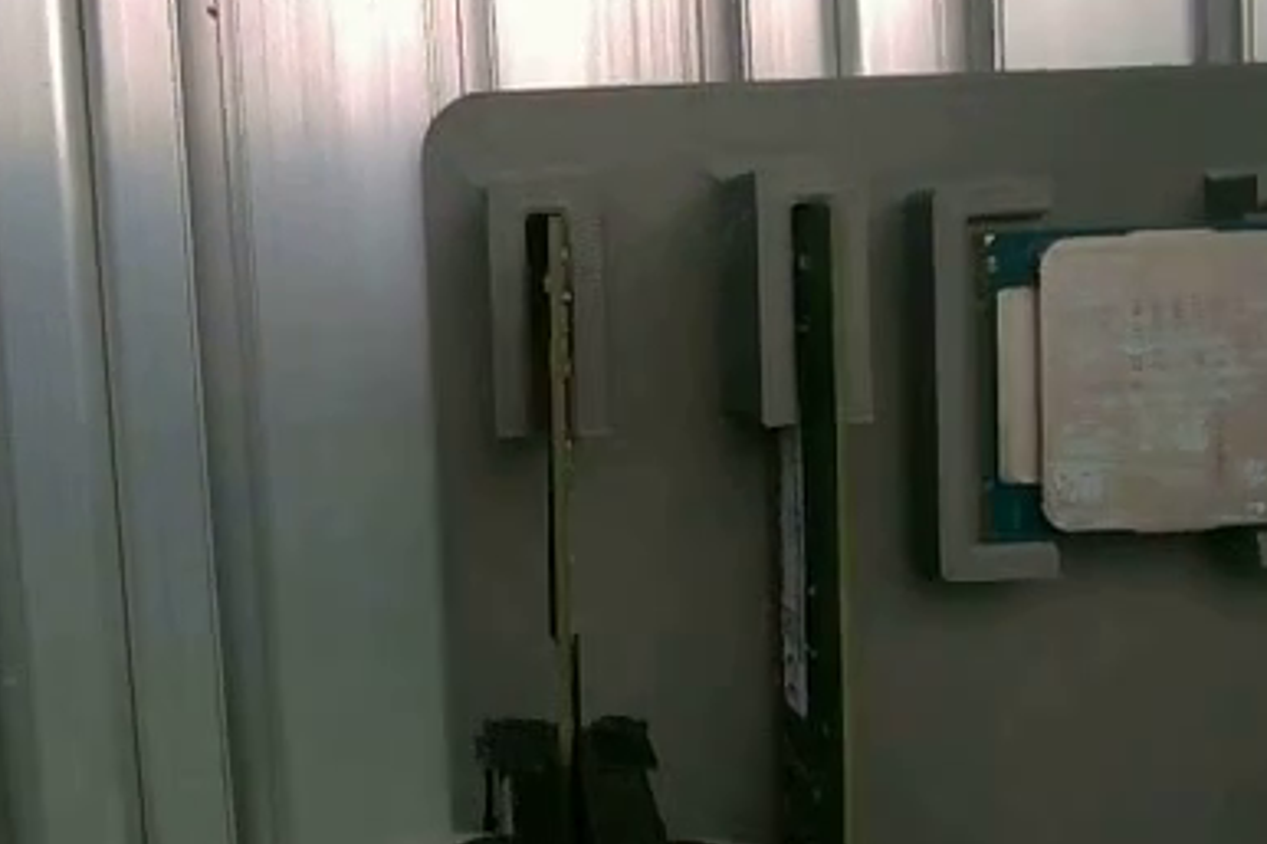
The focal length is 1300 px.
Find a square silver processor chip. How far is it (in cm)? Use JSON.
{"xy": [1180, 336], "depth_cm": 18.6}
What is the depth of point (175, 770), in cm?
20.6
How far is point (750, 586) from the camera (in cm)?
20.1
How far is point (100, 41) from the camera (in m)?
0.20
